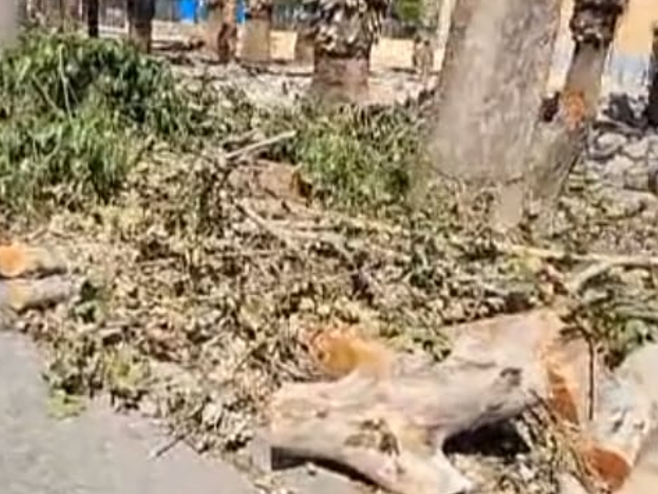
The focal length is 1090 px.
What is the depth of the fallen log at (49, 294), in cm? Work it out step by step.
Endpoints: (6, 299), (83, 286)
True size ≈ 36.7 cm
Size in the image = sqrt((83 - 6)^2 + (299 - 286)^2) = 78 px
Depth = focal length * true size / size in the image = 1090 * 36.7 / 78 = 512.9 cm
